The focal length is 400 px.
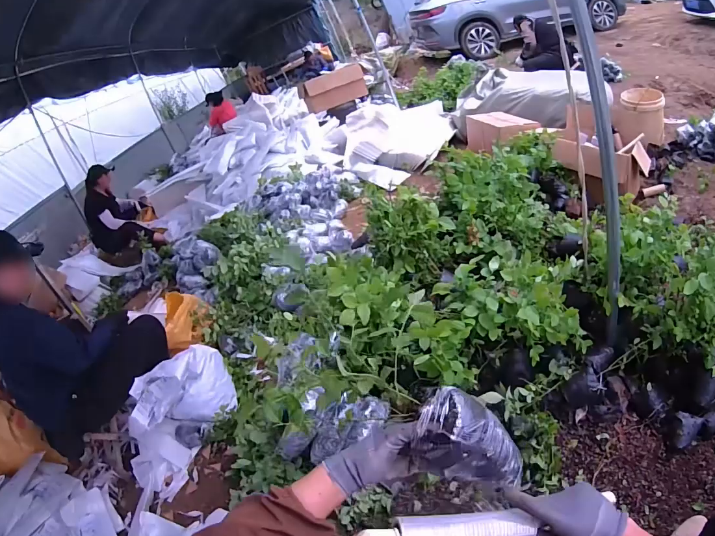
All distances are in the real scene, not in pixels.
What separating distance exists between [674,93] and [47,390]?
12.138 feet

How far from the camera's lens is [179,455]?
1.082 meters

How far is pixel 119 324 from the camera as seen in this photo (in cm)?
117.6

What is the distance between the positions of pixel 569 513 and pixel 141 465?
1239 mm

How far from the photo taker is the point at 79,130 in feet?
10.994

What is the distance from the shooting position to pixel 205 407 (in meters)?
1.172

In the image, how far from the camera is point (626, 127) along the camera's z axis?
1613 mm

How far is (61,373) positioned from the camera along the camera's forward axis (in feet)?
2.861

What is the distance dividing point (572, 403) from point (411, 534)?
70.5 cm

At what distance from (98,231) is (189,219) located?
91.6 cm

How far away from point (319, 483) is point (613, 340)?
0.848 meters

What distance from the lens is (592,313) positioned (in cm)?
93.8

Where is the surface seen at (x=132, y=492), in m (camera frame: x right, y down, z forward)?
(-0.714, 0.737, 0.984)

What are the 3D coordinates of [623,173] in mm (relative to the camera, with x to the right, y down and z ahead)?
(1221, -409, 1498)

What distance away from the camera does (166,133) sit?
491.8cm

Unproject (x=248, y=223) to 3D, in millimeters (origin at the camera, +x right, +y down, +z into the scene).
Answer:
(-558, -223, 1979)

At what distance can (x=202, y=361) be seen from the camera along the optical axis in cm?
123.9
